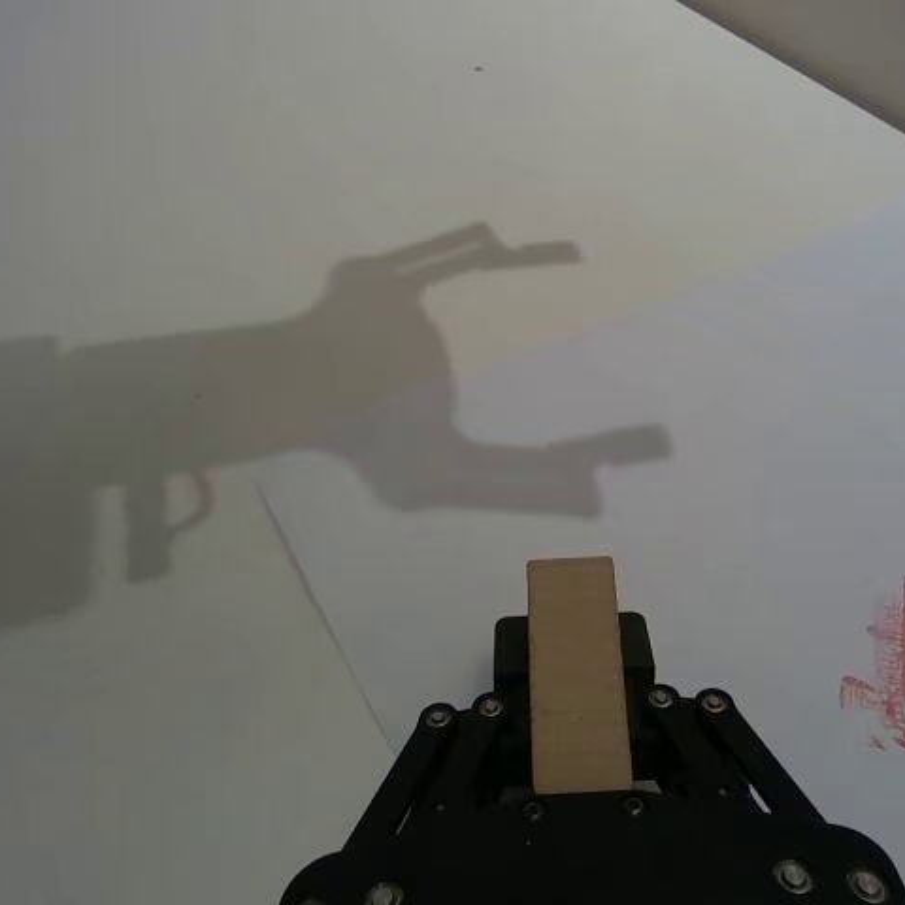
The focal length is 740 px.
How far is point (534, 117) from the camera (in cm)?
27.8
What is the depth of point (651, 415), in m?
0.214
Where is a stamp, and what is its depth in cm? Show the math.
Pixel: (579, 670)
Edges: (530, 676), (623, 673)
Span in the image = sqrt((623 - 530)^2 + (676 - 673)^2) = 93 px
True span: about 1.7 cm
Distance from the camera = focal length * true span / span in the image = 740 * 1.7 / 93 = 13.5 cm
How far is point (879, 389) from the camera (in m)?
0.224
